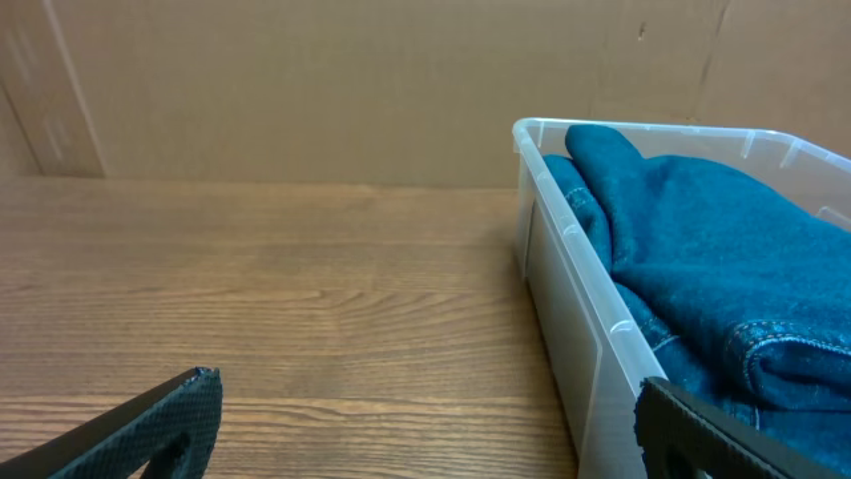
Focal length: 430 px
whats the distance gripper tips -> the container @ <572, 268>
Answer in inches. about 5.9 in
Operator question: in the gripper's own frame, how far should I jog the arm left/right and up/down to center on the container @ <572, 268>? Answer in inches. 3.0 in to the right and 1.5 in down
